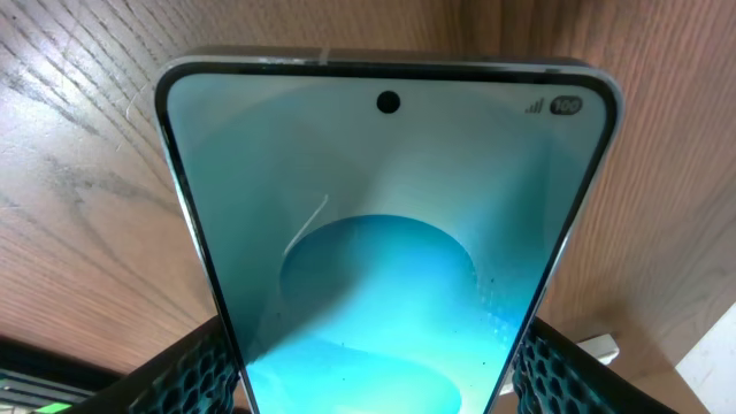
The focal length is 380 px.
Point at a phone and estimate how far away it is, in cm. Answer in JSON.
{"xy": [384, 171], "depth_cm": 6.5}
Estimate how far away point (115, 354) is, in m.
0.34
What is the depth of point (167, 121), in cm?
6.2
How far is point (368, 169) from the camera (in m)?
0.07
